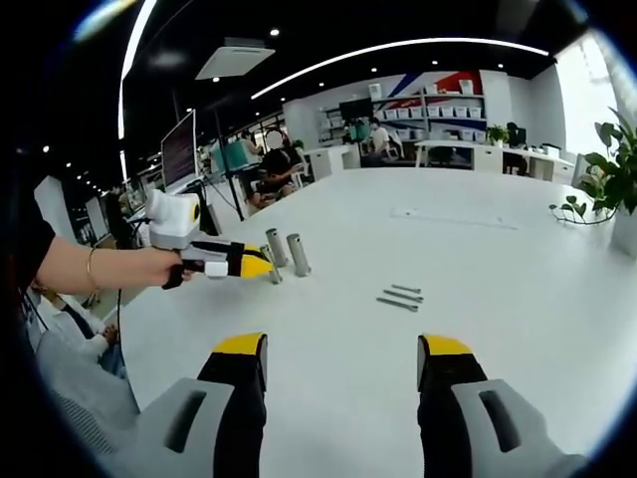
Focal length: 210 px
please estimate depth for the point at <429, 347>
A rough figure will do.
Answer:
Depth: 3 inches.
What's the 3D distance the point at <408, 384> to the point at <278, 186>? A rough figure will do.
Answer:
That's roughly 95 inches.
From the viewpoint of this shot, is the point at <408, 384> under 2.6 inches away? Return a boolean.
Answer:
false
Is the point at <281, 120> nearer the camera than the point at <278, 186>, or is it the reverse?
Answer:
Pretty sure it's the point at <278, 186>.
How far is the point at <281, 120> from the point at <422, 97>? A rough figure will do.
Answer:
Estimated: 154 inches.
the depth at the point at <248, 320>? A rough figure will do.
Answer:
About 10 inches from the camera.
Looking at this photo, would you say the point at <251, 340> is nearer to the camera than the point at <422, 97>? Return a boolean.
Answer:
true
